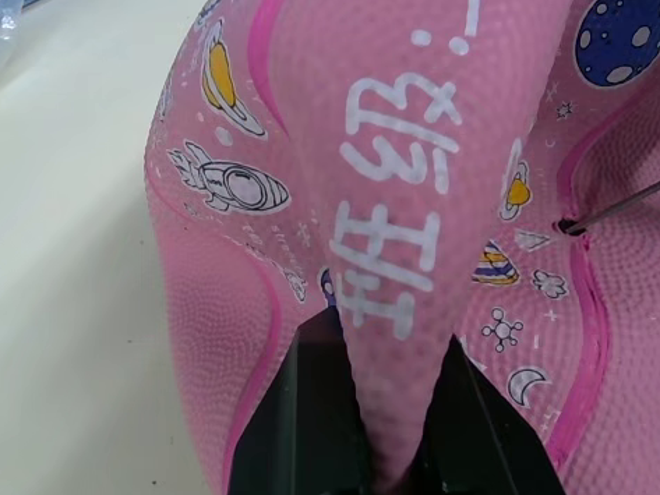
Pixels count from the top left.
Query: In this picture, how far from the camera is the spot at (208,128)?
Result: about 10.6 cm
Query: Quick one: depth of the spot at (620,23)?
Result: about 13.5 cm
Query: If I'm looking through this camera, how far away is the spot at (448,48)?
Result: about 6.1 cm
Query: please estimate depth for the spot at (247,148)
Result: about 10.3 cm
Query: From this vantage point, how far off is the spot at (182,159)?
Result: about 11.7 cm
Query: Measure the spot at (448,48) to the spot at (182,159), straight line.
Result: about 7.1 cm
Query: Compute the depth of the spot at (236,253) in camera coordinates.
Result: about 12.5 cm
Query: How far away from the viewer does the spot at (585,368) sit?
Result: about 11.2 cm
